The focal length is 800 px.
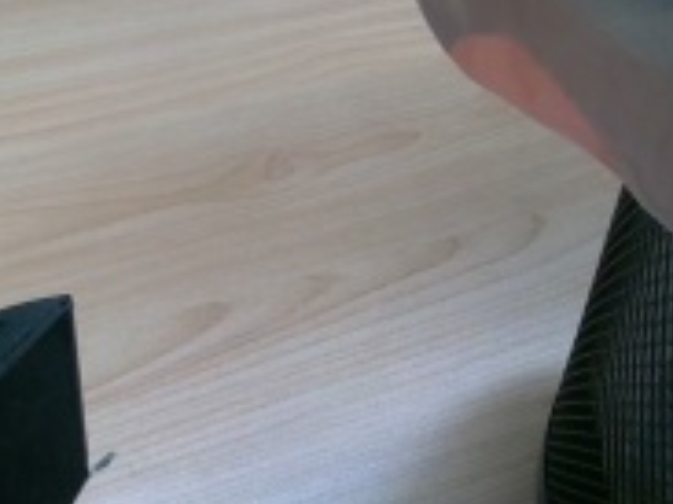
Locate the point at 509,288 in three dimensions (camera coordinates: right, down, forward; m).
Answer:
(0.057, 0.013, 0.266)

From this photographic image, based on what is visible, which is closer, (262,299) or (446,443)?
(446,443)

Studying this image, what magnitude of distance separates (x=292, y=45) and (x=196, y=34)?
0.043 metres

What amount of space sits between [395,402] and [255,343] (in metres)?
0.047

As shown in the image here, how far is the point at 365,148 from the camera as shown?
311mm

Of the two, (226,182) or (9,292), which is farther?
(226,182)

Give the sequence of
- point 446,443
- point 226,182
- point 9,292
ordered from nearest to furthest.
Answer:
point 446,443 → point 9,292 → point 226,182

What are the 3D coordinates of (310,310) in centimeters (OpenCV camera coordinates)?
(-0.9, 1.9, 25.7)

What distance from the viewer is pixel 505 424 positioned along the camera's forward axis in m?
0.231

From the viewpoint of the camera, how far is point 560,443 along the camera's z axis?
20.8cm

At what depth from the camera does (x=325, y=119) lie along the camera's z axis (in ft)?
1.058

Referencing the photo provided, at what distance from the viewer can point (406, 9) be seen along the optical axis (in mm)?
379

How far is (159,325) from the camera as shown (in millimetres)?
251

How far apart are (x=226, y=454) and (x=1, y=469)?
0.485ft

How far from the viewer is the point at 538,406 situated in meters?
0.236

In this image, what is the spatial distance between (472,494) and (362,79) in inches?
7.41

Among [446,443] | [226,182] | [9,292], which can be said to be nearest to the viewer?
[446,443]

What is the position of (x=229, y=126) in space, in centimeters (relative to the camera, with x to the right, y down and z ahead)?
(-4.2, -4.9, 31.7)

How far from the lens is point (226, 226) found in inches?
11.08

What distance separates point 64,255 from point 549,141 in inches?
7.38

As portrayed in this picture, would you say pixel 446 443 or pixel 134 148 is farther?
pixel 134 148

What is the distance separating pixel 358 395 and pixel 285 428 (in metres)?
0.024

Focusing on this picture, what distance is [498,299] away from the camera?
0.863 feet
